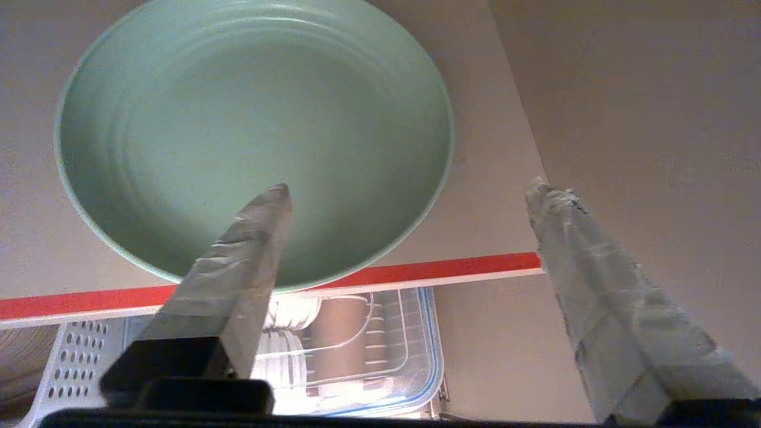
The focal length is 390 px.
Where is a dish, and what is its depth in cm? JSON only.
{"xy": [256, 131], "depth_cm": 23.3}
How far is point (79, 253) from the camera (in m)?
0.191
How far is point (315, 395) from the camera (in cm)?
35.6
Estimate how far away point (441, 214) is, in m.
0.225
